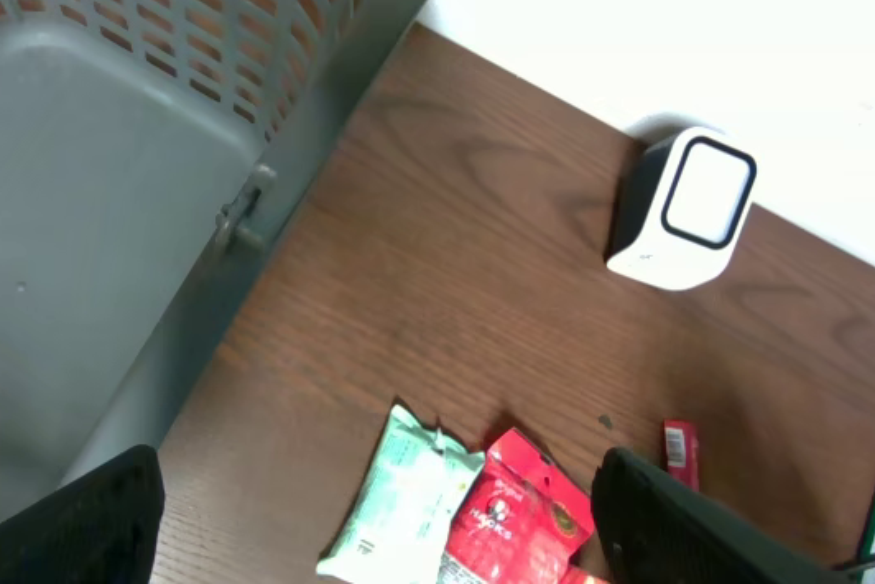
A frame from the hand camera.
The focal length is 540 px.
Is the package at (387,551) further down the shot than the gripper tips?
Yes.

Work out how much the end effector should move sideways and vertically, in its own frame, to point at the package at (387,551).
0.010 m to the right, 0.264 m down.

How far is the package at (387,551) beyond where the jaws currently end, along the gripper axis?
0.188 m.

